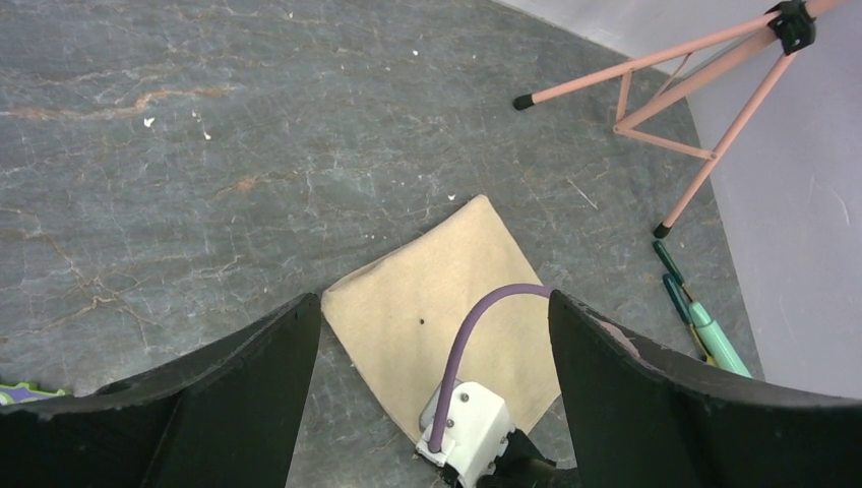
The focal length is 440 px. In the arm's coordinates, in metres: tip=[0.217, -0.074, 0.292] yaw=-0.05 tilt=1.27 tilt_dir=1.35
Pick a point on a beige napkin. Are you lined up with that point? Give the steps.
Beige napkin: at (457, 263)
Spot straight below the gripper: (283, 366)
Offset right in the picture: about 0.180 m
Offset up in the picture: about 0.119 m
Picture right, in the arm's axes = (cos(yaw), sin(yaw)) = (cos(-0.05), sin(-0.05)) = (0.999, -0.050)
Picture up, in the arm's axes = (-sin(yaw), cos(yaw)) = (0.050, 0.999)
Move = offset right * picture right + offset up * picture up = 0.180 * (0.999, -0.050) + 0.119 * (0.050, 0.999) = (0.186, 0.110) m
New position = tip + move = (0.217, -0.074) + (0.186, 0.110) = (0.403, 0.036) m
Length of the move = sqrt(0.186^2 + 0.110^2) = 0.216 m
Lined up (within 0.02 m)? 0.216 >= 0.02, so no
